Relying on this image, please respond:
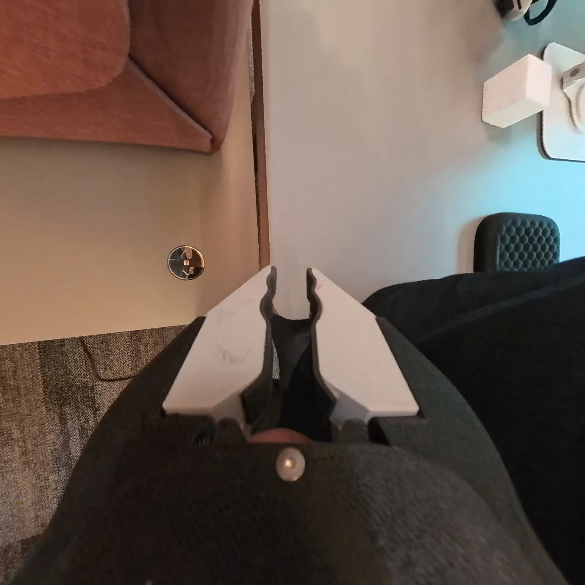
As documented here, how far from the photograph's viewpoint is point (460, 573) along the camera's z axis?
38 mm

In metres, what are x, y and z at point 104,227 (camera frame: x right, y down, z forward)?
(-0.173, -0.059, 0.225)

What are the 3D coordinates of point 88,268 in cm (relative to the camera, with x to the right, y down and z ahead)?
(-18.5, -2.2, 22.2)

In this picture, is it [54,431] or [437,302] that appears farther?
[54,431]

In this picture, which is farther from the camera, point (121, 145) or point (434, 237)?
point (434, 237)

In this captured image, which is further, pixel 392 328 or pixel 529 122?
pixel 529 122

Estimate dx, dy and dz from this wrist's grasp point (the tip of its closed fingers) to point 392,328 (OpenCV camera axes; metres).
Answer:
(0.037, 0.028, -0.063)

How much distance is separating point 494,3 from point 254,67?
364mm

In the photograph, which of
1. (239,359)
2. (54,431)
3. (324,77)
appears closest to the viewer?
(239,359)

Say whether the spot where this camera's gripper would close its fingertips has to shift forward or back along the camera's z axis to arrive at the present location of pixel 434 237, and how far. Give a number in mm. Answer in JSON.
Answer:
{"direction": "forward", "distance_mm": 169}

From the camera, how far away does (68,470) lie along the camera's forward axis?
846 millimetres

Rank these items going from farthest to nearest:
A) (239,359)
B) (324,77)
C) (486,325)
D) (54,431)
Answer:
(54,431) → (324,77) → (486,325) → (239,359)

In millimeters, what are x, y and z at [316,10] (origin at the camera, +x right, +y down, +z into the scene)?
(24, -280, 243)

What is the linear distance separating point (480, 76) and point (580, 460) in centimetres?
44.7

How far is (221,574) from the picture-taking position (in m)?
0.037

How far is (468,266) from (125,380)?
1068 millimetres

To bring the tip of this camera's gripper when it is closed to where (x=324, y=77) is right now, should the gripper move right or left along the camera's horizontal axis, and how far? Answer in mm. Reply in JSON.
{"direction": "right", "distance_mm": 33}

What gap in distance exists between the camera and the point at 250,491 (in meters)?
0.046

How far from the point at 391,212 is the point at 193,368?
0.290 m

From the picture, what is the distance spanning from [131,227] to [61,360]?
35.54 inches

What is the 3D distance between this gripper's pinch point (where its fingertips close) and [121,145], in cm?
21.1

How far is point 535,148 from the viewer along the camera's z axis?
0.386 m

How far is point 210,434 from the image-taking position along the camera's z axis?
0.063 m

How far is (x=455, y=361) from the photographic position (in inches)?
6.76

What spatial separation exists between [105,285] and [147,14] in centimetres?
20.1

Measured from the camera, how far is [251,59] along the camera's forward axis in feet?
0.851

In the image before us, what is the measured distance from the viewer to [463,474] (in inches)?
2.04
